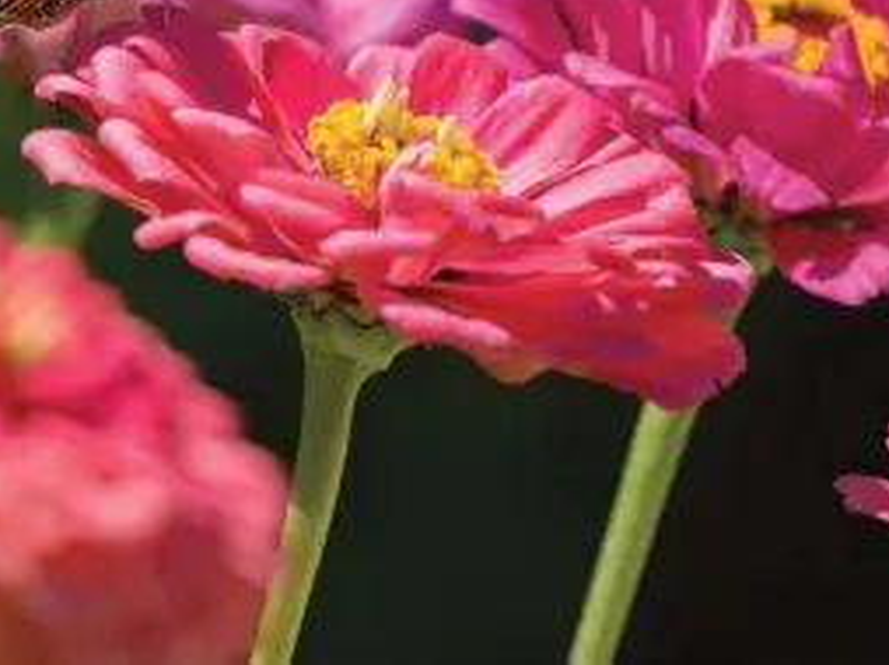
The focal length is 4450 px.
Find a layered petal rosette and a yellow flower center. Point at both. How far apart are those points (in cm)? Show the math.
Layered petal rosette: pixel (411, 201), depth: about 49.0 cm
Yellow flower center: pixel (393, 141), depth: about 52.0 cm
Difference in the image plane: about 0.7 cm
Depth difference = 52.0 - 49.0 = 3.0 cm
Distance = sqrt(difference in the image plane^2 + depth difference^2) = sqrt(0.7^2 + 3.0^2) = 3.1 cm
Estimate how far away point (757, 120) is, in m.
0.534
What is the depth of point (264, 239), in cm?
49.4
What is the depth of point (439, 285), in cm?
50.1
